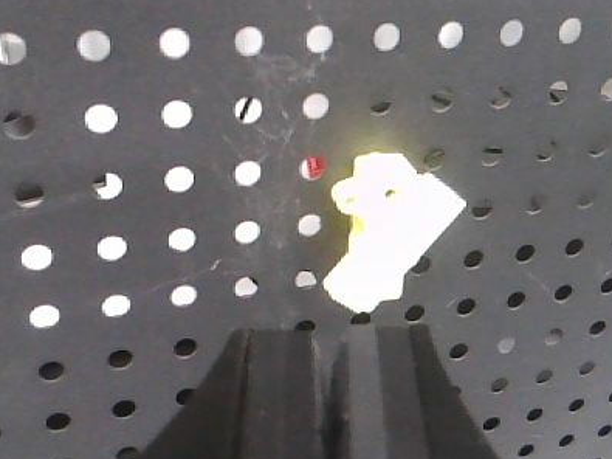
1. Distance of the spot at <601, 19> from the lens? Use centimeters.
about 18.4 cm
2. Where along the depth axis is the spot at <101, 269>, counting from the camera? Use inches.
about 7.2 in
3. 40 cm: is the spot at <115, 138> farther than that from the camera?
no
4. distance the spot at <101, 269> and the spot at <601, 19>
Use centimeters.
about 13.5 cm
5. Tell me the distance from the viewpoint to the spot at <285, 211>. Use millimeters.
about 189 mm
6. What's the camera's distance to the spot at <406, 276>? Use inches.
about 8.2 in
